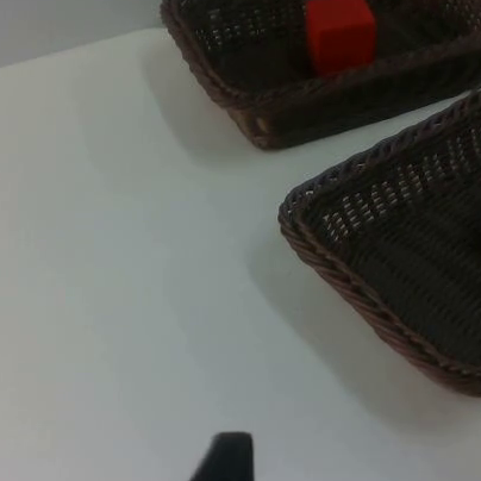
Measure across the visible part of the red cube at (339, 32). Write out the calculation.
True size ≈ 5.6 cm
Edges: (308, 38), (376, 26)
Size in the image = √((376 - 308)² + (38 - 26)²) = 69 px
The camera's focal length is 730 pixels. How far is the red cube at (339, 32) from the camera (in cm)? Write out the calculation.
Depth = focal length · true size / size in the image = 730 · 5.6 / 69 = 59.2 cm
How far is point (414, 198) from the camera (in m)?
0.54
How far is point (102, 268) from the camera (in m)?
0.53
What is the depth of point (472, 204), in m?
0.54
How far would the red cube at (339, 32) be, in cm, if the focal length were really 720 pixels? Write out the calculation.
Depth = focal length · true size / size in the image = 720 · 5.6 / 69 = 58.4 cm
